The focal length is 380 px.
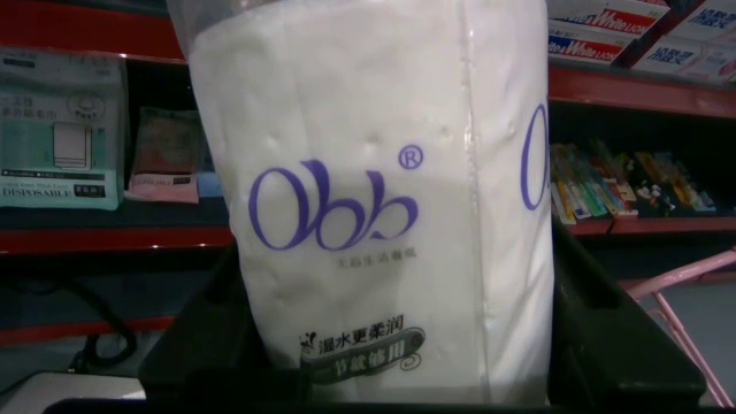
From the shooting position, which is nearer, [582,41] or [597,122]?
[582,41]

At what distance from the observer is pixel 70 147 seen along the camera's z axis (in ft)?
2.011

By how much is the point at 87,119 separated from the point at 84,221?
0.568ft

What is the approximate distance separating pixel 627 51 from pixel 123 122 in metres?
0.773

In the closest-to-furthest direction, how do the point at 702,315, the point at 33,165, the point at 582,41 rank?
the point at 582,41 < the point at 33,165 < the point at 702,315

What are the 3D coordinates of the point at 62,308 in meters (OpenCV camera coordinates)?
(-0.718, 0.238, 0.882)

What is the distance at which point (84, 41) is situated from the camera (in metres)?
0.313

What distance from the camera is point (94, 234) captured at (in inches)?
25.35

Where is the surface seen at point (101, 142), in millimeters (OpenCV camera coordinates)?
(-444, -112, 626)

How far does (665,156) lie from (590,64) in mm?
838

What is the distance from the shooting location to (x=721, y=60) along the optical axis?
0.503 m

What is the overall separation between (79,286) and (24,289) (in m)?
0.120

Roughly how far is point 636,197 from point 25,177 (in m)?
1.316

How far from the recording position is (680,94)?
1.724ft

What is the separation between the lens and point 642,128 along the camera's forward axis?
1038mm

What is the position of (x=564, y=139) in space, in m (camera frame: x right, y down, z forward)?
(0.543, -0.188, 1.016)

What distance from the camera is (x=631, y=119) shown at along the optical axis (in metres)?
1.003

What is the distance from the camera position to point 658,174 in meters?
1.033

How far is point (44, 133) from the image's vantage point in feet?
1.970

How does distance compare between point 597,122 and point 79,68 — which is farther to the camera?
point 597,122

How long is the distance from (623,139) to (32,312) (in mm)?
1593

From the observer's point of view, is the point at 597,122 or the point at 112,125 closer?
the point at 112,125

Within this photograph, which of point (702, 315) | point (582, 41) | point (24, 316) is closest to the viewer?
point (582, 41)
